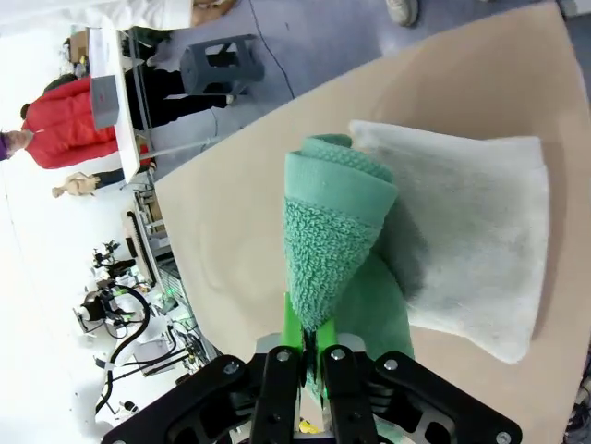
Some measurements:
The off-white towel at pixel (472, 240): more than 10 centimeters from the lens or not? (Y/N)
Y
Could you figure out which of the point at (60, 65) and the green towel at pixel (337, 232) is farther away? Answer in a sentence.
Of the point at (60, 65) and the green towel at pixel (337, 232), the more remote from the camera is the point at (60, 65).
Please determine how far apart the green towel at pixel (337, 232) and the off-white towel at pixel (472, 240) are. Answer in a sentence.
A string stretched from the green towel at pixel (337, 232) to the off-white towel at pixel (472, 240) would measure 13.9 centimeters.
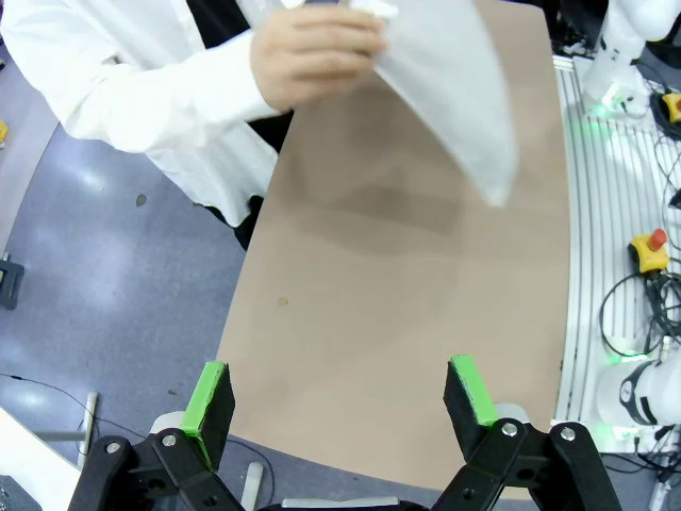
The emergency-stop button at pixel (653, 244): more than 40 centimeters from the lens or not? (Y/N)
Y
Could you figure out which of the point at (106, 210) and the point at (460, 267) is farther away? Answer in a sentence.
Of the point at (106, 210) and the point at (460, 267), the more remote from the camera is the point at (106, 210).
Please determine how far apart the emergency-stop button at pixel (653, 244) and the point at (609, 26) are. Answer in a sentence.
A string stretched from the emergency-stop button at pixel (653, 244) to the point at (609, 26) would measure 53.9 centimeters.
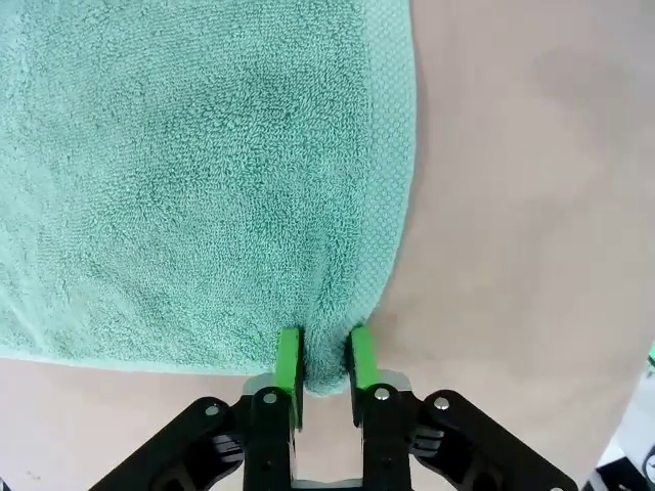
The towel at pixel (205, 174): more than 10 centimeters from the lens or not? (Y/N)
Y
Could you figure out which of the point at (260, 322) and the point at (192, 132) is farther away? Answer in a sentence.
Of the point at (260, 322) and the point at (192, 132), the more remote from the camera is the point at (260, 322).
Please determine how far apart the towel at pixel (205, 174) and the point at (192, 132) are. Answer in a sentence.
A string stretched from the towel at pixel (205, 174) to the point at (192, 132) would measure 1.7 centimeters.
